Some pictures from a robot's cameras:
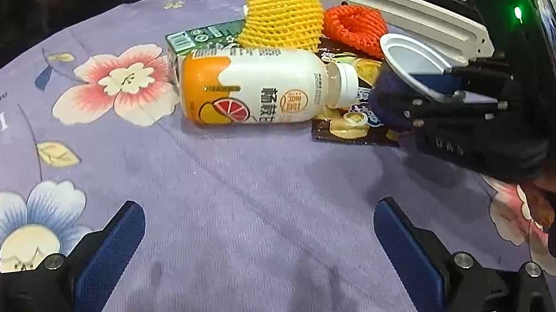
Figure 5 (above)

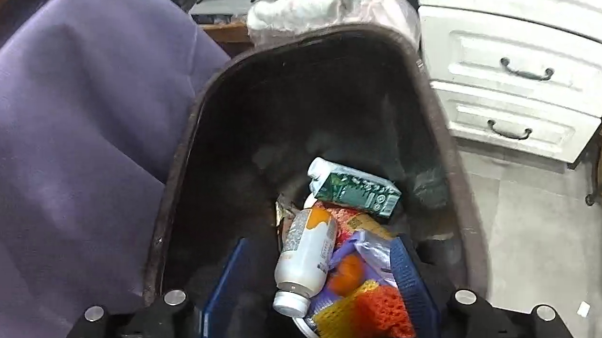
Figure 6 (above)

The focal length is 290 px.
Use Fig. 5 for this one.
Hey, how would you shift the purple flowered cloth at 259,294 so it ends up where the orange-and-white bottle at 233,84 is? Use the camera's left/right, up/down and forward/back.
Left: 1.8cm, then up: 12.3cm, then forward: 6.4cm.
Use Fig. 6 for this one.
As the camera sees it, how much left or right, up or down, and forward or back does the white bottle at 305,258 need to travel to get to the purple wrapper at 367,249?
Right: 6.8cm, then up: 1.7cm, then back: 2.1cm.
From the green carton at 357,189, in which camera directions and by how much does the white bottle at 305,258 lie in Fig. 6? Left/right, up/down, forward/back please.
Left: 6.8cm, then down: 7.4cm, then back: 7.1cm.
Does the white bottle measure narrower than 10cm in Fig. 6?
Yes.
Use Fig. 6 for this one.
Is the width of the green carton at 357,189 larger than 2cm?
Yes.
